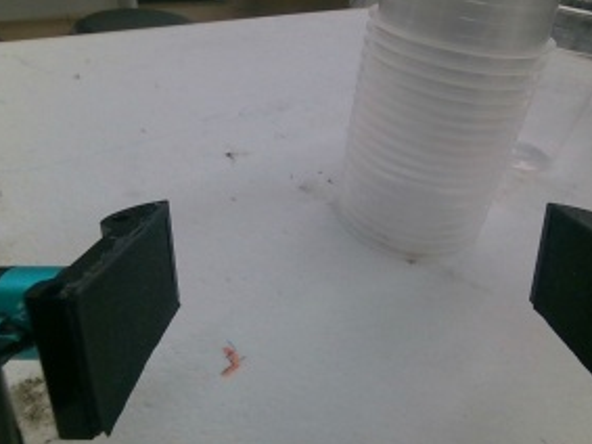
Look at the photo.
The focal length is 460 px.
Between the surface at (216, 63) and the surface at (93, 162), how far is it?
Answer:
Roughly 18 cm.
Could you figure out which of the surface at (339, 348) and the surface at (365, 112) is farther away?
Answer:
The surface at (365, 112).
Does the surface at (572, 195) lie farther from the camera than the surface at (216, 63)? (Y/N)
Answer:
N.
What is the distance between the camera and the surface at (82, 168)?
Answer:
Roughly 23 cm.
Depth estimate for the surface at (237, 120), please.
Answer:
Roughly 30 cm.
